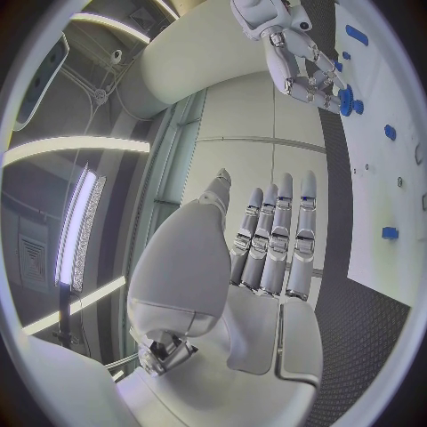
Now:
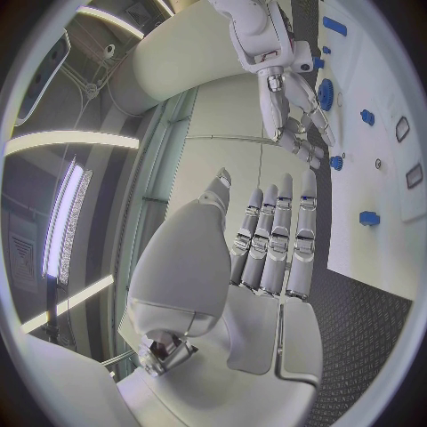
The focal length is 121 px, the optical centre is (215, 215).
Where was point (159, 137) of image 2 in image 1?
[169, 140]
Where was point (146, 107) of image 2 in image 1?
[155, 110]
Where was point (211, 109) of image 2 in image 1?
[220, 111]
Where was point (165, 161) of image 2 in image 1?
[175, 164]
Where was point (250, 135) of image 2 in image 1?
[261, 136]
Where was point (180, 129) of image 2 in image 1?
[189, 131]
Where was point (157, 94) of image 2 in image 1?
[166, 98]
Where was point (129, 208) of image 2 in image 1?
[141, 211]
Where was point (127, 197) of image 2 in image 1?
[139, 200]
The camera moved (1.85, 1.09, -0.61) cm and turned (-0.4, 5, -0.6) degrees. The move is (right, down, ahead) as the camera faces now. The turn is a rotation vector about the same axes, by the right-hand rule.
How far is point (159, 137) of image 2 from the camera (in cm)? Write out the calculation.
Match in image 1: (169, 140)
Lens distortion: too large to triangulate
Depth by eye ~ 177.5 cm
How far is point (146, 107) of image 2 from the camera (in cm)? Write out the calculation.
Match in image 1: (155, 110)
Lens distortion: too large to triangulate
Depth by eye ~ 153.4 cm
